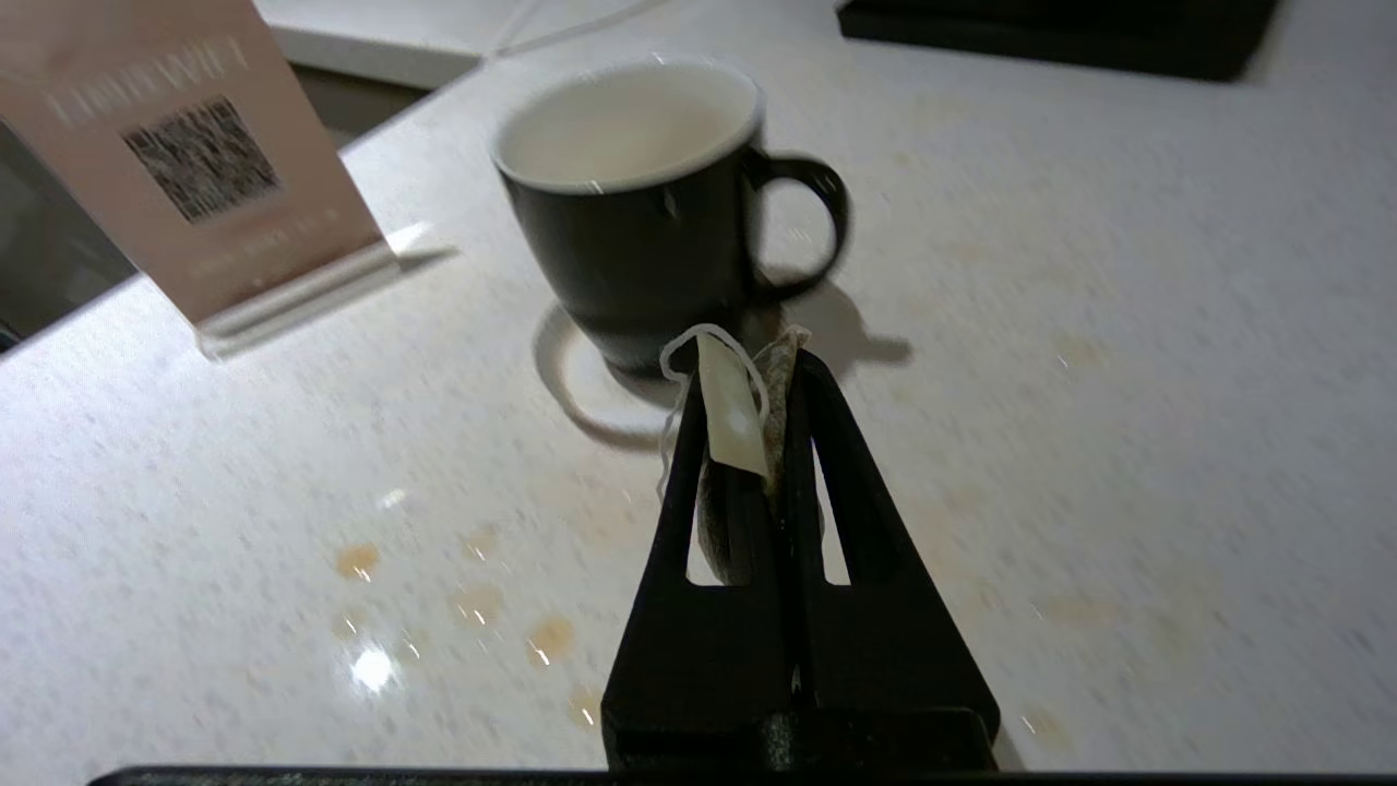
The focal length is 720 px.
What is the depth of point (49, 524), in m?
0.277
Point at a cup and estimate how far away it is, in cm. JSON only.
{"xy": [644, 209], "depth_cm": 21.2}
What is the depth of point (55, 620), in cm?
24.6
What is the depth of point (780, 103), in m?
0.414
